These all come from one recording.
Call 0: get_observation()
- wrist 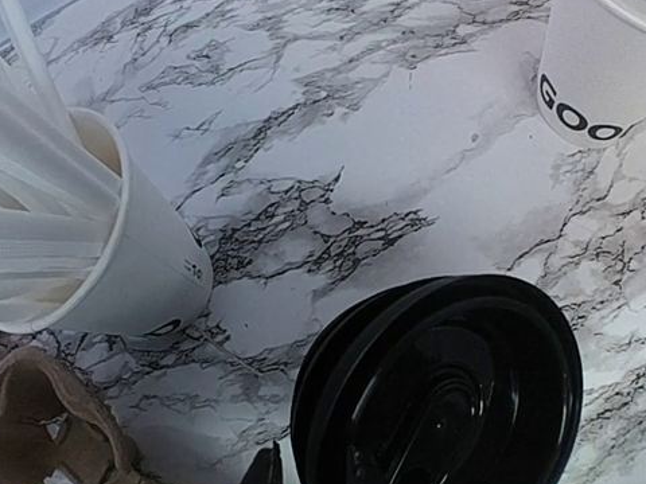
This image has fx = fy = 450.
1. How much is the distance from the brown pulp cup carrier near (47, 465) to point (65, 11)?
39.2cm
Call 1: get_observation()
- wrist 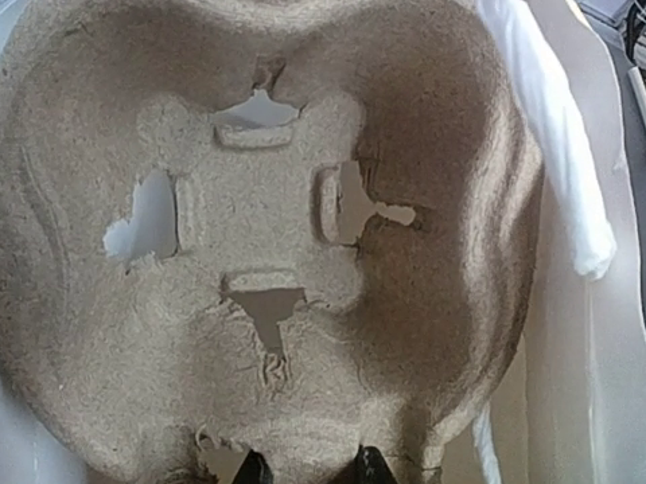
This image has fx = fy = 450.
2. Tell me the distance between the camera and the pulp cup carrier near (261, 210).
11.6cm
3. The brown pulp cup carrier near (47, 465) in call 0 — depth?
21.5cm
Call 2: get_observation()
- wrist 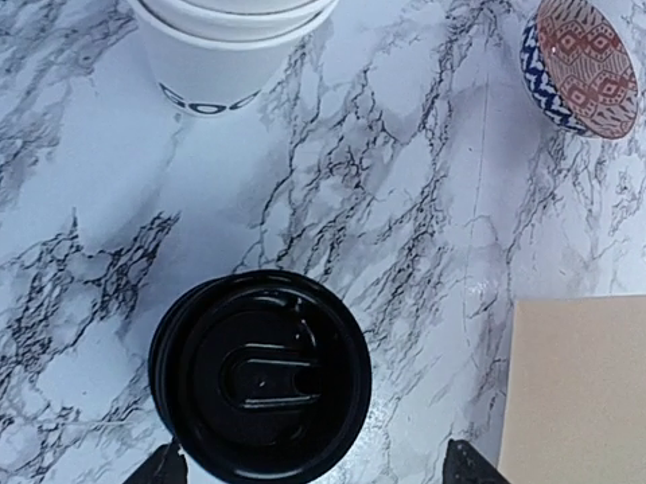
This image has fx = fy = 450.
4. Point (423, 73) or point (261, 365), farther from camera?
Point (423, 73)
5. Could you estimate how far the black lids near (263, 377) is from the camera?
18.6cm
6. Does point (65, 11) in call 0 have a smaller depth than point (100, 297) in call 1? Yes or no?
No
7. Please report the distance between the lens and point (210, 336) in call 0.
23.2cm
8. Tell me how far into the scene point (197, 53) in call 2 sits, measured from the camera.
14.6cm
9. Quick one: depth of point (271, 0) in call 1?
6.6cm
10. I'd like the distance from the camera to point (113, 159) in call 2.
22.7cm
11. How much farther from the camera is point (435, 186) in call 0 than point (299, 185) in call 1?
12.3cm
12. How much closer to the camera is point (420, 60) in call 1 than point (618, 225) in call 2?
26.1cm
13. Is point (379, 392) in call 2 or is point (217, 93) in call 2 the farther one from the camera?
Point (379, 392) in call 2
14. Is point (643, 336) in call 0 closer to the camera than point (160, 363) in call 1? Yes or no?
No
